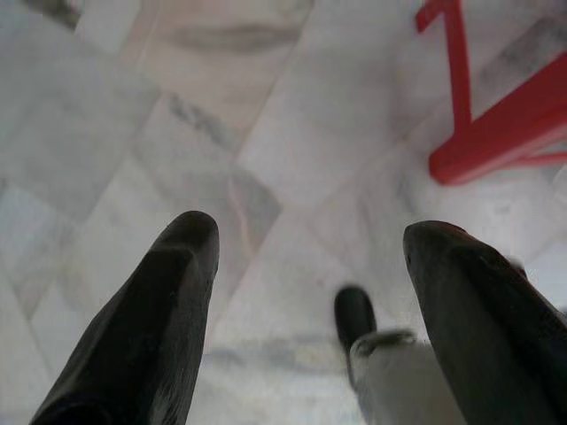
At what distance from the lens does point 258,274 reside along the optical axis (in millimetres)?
666

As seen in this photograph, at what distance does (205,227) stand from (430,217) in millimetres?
623

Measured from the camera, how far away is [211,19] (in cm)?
72.0

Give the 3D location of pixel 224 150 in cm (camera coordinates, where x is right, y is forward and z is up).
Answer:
(-11.8, 68.7, 12.1)

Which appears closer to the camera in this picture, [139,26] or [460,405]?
[460,405]

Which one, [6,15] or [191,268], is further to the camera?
[6,15]

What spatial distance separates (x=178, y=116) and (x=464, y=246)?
0.70 m

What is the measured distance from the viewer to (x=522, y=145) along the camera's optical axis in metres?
0.44

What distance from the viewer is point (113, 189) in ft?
2.33

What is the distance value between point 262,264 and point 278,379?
0.691 feet

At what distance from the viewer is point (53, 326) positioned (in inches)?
27.55

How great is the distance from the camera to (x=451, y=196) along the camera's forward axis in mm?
649

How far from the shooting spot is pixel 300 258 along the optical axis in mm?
663

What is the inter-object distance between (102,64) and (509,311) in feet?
3.02

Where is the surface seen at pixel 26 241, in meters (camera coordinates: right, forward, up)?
(-0.526, 0.721, -0.054)

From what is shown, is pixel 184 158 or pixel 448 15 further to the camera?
pixel 184 158

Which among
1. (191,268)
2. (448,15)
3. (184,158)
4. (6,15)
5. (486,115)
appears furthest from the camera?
(6,15)

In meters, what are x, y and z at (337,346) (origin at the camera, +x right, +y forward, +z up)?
(0.093, 0.650, -0.240)

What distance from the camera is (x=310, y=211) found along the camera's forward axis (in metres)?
0.67

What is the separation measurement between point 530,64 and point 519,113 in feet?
1.09

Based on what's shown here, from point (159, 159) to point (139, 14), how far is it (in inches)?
13.51

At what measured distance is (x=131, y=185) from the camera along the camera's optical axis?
2.313ft

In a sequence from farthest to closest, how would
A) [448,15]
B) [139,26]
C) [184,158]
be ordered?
[139,26] → [184,158] → [448,15]
